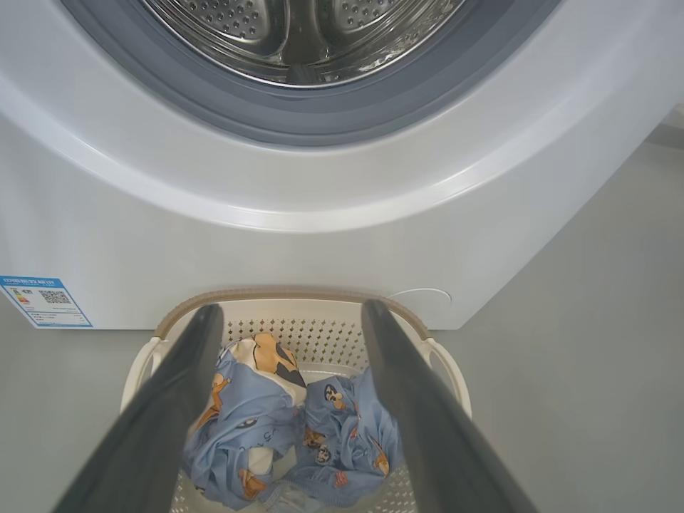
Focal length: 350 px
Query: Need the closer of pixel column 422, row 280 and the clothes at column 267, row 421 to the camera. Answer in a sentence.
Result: It's the clothes at column 267, row 421.
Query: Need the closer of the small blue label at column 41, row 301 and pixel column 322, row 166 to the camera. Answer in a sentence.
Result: It's pixel column 322, row 166.
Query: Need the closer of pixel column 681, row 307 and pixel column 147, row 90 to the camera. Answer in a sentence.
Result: It's pixel column 147, row 90.
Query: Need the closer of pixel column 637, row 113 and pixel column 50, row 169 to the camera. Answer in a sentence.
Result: It's pixel column 50, row 169.
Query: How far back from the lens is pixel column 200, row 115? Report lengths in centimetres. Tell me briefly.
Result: 23.7 centimetres, roughly.
